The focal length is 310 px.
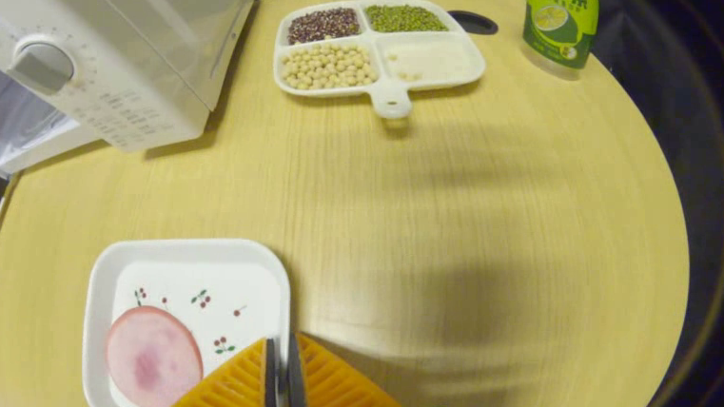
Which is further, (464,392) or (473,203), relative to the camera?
(473,203)

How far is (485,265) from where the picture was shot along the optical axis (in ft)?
0.463

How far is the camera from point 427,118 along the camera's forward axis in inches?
7.16

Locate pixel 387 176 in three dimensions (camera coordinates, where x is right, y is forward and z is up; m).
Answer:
(0.015, 0.167, 0.017)

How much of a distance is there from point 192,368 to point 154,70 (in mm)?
190

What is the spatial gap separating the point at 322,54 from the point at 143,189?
17.9cm

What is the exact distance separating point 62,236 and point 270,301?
0.223m

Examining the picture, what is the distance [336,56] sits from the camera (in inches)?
7.83

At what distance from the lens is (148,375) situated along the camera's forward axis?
11.3cm

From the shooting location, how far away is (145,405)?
0.103m

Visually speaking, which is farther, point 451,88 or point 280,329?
point 451,88

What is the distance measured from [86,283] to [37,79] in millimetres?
176

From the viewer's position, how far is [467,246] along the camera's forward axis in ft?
0.479

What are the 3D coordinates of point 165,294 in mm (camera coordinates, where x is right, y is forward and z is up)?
(-111, 140, -61)

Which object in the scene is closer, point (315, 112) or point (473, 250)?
point (473, 250)

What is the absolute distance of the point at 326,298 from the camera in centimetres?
14.0

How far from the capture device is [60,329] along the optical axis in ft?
0.426

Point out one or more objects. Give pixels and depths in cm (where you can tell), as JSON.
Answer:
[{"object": "microwave", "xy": [84, 45], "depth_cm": 7.9}, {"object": "green bottle", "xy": [557, 3]}, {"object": "white square plate", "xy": [188, 294], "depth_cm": 14.1}]
